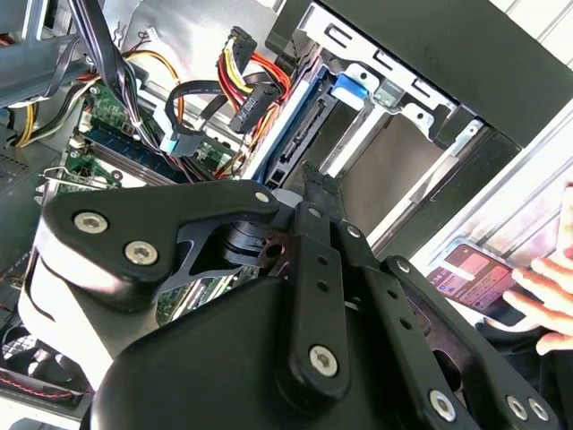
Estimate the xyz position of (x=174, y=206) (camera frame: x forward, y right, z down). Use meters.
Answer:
(0.090, -0.028, -0.002)

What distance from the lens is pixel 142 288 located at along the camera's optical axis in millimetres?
68

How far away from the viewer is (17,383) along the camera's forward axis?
12.04 inches

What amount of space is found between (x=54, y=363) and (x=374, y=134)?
14.62 inches

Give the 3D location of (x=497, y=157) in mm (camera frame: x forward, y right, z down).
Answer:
(171, 103, -27)

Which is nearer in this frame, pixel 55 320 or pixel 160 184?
pixel 55 320

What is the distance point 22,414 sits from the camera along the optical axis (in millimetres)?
305

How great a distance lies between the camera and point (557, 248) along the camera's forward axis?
393 millimetres

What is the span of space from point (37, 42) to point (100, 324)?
0.227 m

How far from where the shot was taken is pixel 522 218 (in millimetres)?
390

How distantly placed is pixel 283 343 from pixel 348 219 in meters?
0.241

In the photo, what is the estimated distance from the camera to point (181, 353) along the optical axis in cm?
6.1

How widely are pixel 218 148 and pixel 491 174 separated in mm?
245

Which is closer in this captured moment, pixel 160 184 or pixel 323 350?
pixel 323 350

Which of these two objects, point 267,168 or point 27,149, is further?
point 27,149

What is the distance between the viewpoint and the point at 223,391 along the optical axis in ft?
0.193

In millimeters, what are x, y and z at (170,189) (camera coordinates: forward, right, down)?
(95, -31, -6)

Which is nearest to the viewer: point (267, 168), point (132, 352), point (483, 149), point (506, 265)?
point (132, 352)

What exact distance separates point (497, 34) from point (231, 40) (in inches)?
4.85

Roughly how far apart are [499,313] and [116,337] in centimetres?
50.7

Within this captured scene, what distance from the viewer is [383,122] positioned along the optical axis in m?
0.329

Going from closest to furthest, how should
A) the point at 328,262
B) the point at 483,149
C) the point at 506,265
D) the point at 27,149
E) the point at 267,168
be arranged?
the point at 328,262
the point at 483,149
the point at 267,168
the point at 27,149
the point at 506,265

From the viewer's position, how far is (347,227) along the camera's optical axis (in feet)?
0.421
